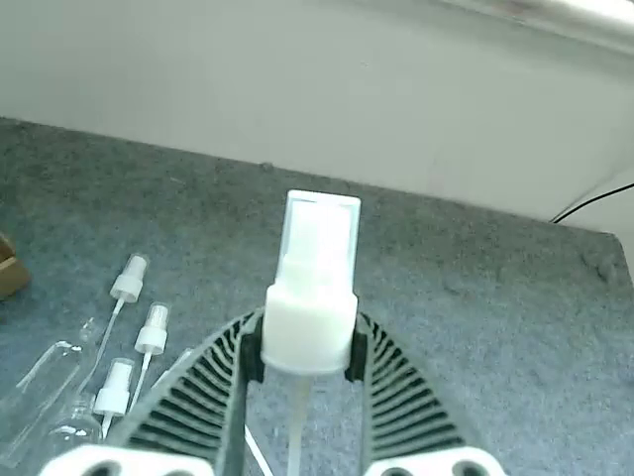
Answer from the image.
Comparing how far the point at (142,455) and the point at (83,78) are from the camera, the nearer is the point at (142,455).
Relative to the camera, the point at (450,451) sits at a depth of 7.6 cm.
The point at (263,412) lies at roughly 37.4 cm from the camera.
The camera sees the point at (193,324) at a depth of 40.2 cm.
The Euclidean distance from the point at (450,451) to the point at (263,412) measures 32.6 cm.
